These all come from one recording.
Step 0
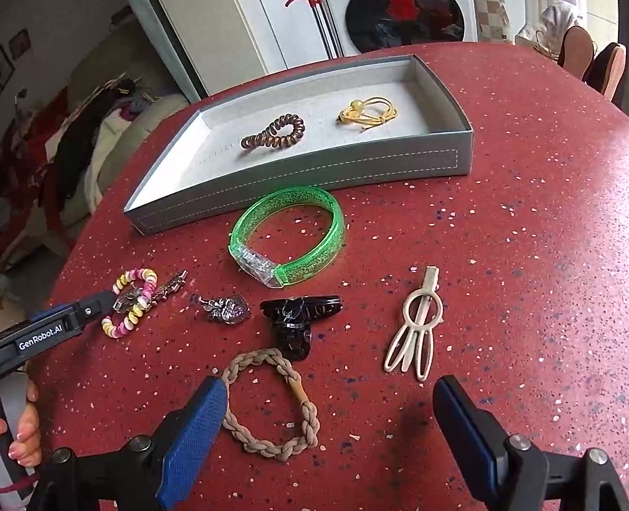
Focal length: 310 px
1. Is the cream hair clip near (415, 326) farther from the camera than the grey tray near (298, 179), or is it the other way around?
grey tray
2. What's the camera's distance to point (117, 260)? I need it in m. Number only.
0.266
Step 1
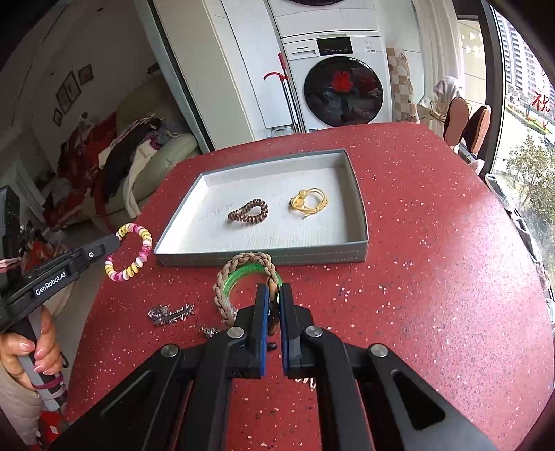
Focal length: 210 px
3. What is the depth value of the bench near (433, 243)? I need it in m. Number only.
0.210
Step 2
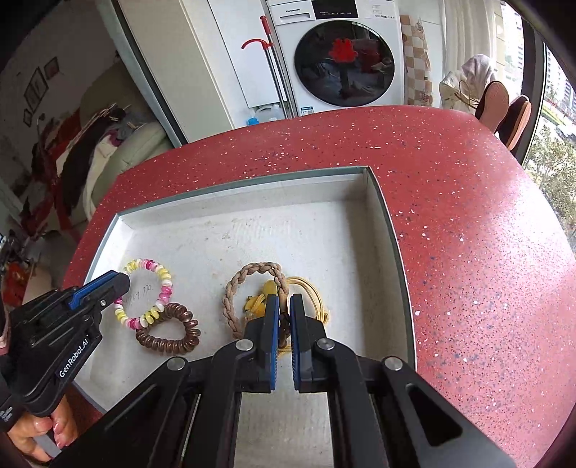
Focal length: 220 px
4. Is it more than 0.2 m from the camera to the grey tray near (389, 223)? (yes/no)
no
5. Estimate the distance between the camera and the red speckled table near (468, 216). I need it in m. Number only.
0.147
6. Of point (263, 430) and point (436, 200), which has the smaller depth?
point (263, 430)
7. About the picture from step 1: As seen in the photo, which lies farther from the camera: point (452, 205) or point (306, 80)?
point (306, 80)
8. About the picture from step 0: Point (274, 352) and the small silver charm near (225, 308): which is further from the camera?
small silver charm near (225, 308)
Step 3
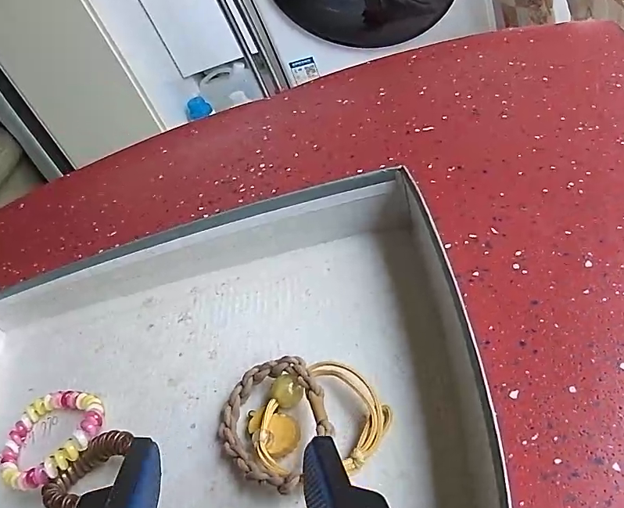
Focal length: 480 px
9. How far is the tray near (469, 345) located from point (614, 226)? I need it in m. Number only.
0.127
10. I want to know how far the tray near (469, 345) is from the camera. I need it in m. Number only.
0.155
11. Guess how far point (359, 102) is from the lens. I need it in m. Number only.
0.352
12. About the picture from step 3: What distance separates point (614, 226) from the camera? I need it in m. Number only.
0.212
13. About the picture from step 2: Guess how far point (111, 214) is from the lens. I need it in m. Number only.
0.306
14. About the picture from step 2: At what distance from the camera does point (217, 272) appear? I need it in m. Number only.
0.174
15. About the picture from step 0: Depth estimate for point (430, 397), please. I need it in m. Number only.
0.115
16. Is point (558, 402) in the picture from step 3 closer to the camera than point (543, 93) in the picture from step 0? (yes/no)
yes
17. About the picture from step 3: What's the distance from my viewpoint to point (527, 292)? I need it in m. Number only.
0.202
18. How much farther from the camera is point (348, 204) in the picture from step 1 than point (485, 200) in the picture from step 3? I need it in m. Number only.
0.041
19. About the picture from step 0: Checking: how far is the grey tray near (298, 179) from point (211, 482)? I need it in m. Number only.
0.193
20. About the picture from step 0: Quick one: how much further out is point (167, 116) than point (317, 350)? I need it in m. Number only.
0.818
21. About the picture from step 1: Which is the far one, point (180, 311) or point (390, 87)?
point (390, 87)
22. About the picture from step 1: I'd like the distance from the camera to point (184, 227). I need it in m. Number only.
0.355
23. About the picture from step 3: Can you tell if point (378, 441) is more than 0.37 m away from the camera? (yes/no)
no
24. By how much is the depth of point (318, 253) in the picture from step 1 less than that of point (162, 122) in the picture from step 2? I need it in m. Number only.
0.626
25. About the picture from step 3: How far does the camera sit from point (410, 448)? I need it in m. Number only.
0.166
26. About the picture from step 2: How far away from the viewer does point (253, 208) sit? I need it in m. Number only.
0.204
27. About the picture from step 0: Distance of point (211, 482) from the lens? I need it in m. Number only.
0.115
